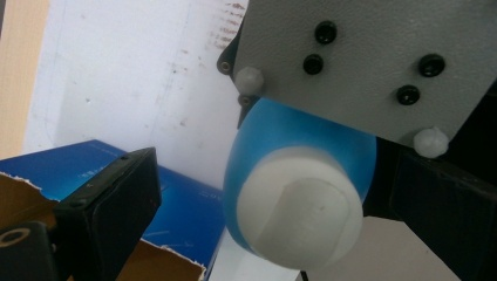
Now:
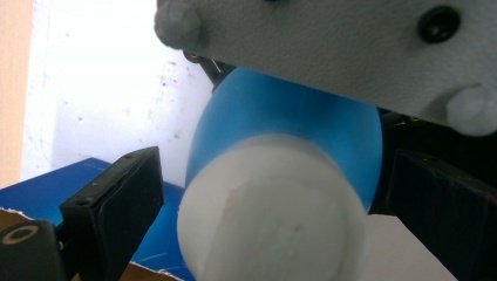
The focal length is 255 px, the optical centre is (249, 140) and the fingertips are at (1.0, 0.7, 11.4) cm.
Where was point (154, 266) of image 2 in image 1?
[157, 241]
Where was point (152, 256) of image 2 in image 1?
[156, 233]
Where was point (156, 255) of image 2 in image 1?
[159, 232]
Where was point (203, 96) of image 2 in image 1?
[212, 86]
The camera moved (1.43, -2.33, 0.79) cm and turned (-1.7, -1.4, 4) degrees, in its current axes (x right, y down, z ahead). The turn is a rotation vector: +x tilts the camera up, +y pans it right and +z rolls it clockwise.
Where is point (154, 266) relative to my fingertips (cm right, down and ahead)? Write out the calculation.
Same point in image 1: (157, 241)
Lens distortion: small
With the camera's turn undone = (157, 241) rotated by (1.7, 1.4, -4) degrees = (172, 237)
Shift in y = 237 − 266 = -29 px
Pixels from centre = 237 − 140 = 97 px
Depth = (focal length × move down − pixels from centre × move ahead) / shift = (255 × (-2.33) − 97 × 0.79) / (-29) = (-594.15 − 76.63) / (-29) = -670.78 / (-29) = 23.1 cm
Right of the camera = (x − centre x) × depth / focal length = (154 − 249) × 23.1 / 255 = -8.6 cm
Down from the camera = (y − centre y) × depth / focal length = (266 − 140) × 23.1 / 255 = 11.4 cm
Offset = (right, down, depth) − fingertips = (-8.6, 11.4, 23.1) − (1.0, 0.7, 11.4) = (-9.6, 10.7, 11.7) cm
Between the fingers? no
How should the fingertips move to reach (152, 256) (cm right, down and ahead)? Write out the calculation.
Same point in image 1: (156, 233)
Lens distortion: small
With the camera's turn undone = (156, 233) rotated by (1.7, 1.4, -4) degrees = (170, 230)
Shift in y = 230 − 256 = -26 px
Pixels from centre = 230 − 140 = 90 px
Depth = (focal length × move down − pixels from centre × move ahead) / shift = (255 × (-2.33) − 90 × 0.79) / (-26) = (-594.15 − 71.1) / (-26) = -665.25 / (-26) = 25.6 cm
Right of the camera ≈ -9.7 cm
Down from the camera ≈ 11.8 cm
Offset = (right, down, depth) − fingertips = (-9.7, 11.8, 25.6) − (1.0, 0.7, 11.4) = (-10.7, 11.1, 14.2) cm
Between the fingers? no
